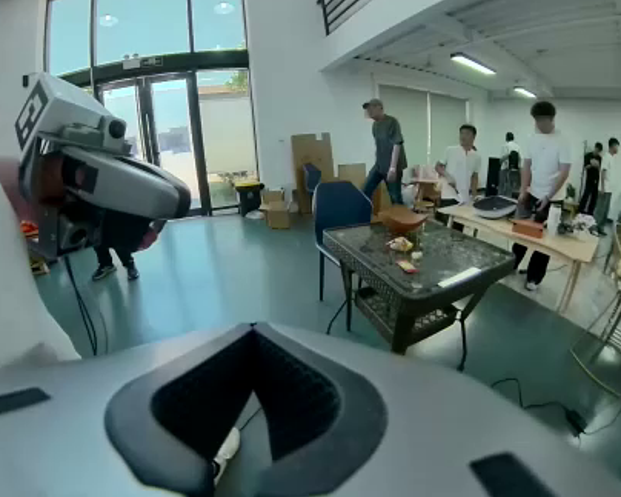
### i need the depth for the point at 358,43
Approx. 2.39 metres

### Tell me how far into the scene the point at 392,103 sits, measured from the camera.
Approx. 4.25 metres

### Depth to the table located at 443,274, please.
Approx. 0.80 metres

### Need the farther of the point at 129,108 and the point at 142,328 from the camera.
The point at 129,108

